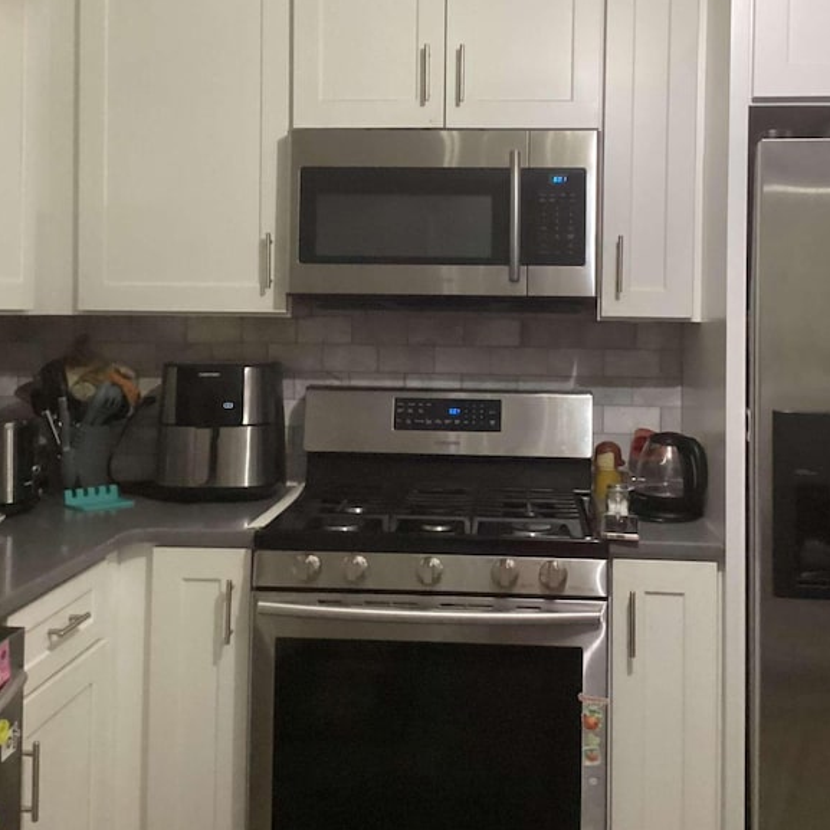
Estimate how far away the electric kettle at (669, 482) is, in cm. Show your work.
Edges: (669, 431), (669, 521)
Real span ≈ 21.1 cm
Span in the image = 521 − 431 = 90 px
Focal length ≈ 900 px
Distance = focal length × real span ÷ span in the image = 900 × 21.1 ÷ 90 = 211.0 cm
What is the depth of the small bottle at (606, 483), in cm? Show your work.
Edges: (602, 452), (600, 522)
Real span ≈ 17.8 cm
Span in the image = √((602 − 600)² + (522 − 452)²) = 70 px
Distance = focal length × real span ÷ span in the image = 900 × 17.8 ÷ 70 = 228.9 cm
